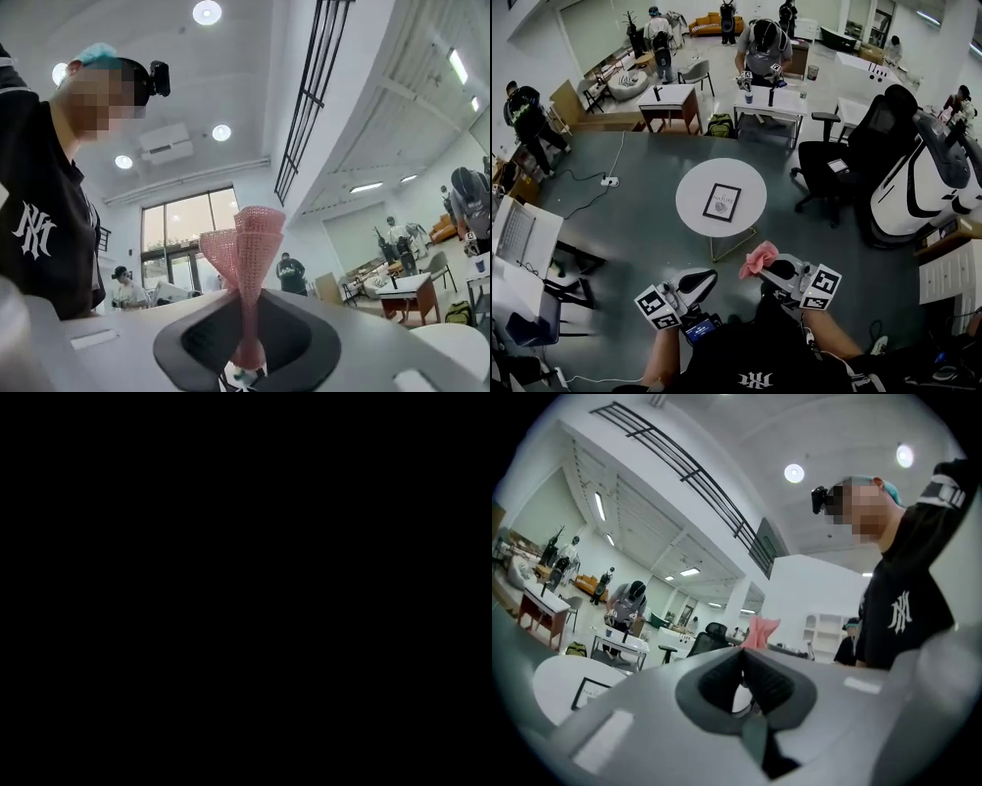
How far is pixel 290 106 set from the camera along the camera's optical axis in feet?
9.605

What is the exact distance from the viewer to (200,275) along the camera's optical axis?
359.6 cm

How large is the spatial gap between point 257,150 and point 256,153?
122 mm

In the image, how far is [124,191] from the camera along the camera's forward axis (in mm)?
4541

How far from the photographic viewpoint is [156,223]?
14.375ft

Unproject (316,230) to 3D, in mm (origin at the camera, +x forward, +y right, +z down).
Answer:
(4100, 2182, 1018)

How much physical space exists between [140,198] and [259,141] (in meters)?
4.481

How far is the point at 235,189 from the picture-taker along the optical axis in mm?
4894

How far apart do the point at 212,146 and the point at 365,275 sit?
19.769ft

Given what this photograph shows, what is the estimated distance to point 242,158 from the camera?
202.81 inches

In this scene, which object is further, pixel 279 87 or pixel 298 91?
pixel 279 87

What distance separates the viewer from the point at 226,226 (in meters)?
4.448

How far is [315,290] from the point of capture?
10.089ft

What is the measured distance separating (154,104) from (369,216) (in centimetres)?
733.1

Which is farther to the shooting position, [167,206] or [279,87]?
[167,206]

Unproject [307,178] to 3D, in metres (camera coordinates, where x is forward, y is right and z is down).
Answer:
(2.614, 1.142, -0.334)

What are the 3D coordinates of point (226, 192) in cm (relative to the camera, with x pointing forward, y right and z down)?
(507.6, -62.2, -12.1)

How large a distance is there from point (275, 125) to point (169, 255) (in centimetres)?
477.2

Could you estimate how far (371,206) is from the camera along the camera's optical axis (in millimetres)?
4566

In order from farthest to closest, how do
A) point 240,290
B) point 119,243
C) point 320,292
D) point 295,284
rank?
point 119,243
point 320,292
point 295,284
point 240,290

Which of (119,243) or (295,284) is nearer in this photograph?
(295,284)

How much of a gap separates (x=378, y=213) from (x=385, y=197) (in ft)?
3.163

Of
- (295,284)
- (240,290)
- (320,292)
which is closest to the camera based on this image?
(240,290)
